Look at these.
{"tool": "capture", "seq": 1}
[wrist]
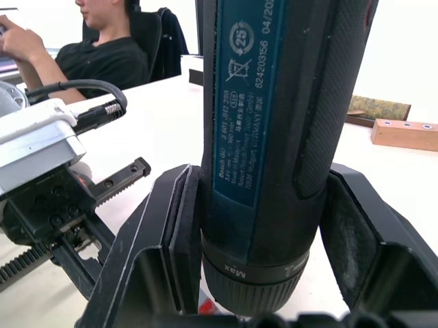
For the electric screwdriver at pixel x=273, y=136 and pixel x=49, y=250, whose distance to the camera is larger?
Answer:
Pixel x=49, y=250.
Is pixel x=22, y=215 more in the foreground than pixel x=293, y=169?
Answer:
Nope.
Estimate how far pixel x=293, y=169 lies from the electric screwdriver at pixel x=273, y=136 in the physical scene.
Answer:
0.9 centimetres.
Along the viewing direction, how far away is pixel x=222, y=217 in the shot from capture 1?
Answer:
7.3 centimetres.
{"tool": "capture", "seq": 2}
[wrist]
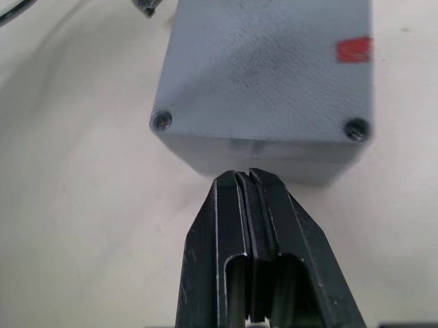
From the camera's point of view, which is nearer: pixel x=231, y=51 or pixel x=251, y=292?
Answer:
Pixel x=251, y=292.
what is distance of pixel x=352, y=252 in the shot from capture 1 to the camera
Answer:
6.5 centimetres.
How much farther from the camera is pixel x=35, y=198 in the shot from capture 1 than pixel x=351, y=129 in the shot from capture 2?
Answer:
6.3 centimetres.
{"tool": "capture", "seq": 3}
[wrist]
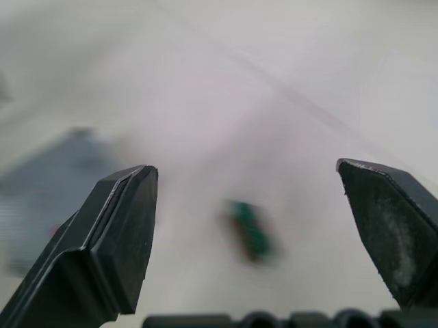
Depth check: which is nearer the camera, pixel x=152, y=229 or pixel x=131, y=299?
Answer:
Pixel x=131, y=299.
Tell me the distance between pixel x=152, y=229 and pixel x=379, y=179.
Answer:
7.1 centimetres.
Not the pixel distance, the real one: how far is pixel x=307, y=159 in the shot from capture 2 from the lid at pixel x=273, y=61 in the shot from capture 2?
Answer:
3.3 centimetres.
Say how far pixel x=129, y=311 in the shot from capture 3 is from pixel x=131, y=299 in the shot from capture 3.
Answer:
0.3 centimetres.
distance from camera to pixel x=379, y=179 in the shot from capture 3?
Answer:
7.6 centimetres.
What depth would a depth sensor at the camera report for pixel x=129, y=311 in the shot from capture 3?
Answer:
6.8 centimetres.
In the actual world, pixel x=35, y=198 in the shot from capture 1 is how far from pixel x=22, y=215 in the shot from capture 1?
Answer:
1.0 centimetres.
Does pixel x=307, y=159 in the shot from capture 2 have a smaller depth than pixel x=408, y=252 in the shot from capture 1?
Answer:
Nope.
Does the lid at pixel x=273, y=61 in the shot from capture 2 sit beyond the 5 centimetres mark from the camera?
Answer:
Yep.
